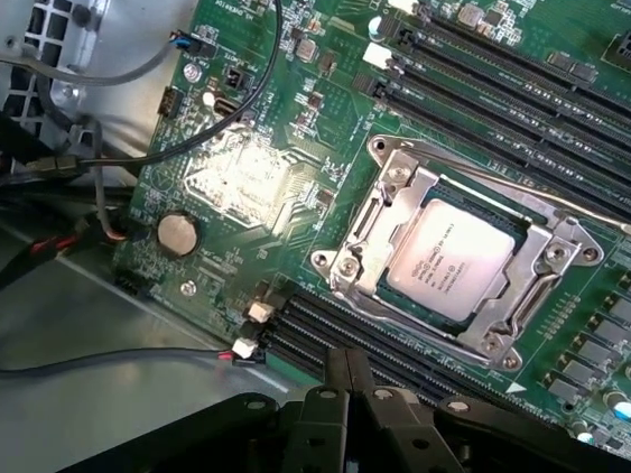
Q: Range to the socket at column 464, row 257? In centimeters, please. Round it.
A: about 18 cm
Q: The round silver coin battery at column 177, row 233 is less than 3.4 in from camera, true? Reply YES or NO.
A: NO
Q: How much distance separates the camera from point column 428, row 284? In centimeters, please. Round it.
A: about 19 cm
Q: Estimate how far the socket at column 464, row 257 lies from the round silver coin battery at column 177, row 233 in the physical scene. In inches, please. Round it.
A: about 5 in
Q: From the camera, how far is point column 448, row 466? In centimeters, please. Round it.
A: about 8 cm
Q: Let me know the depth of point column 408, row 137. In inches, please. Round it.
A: about 7 in
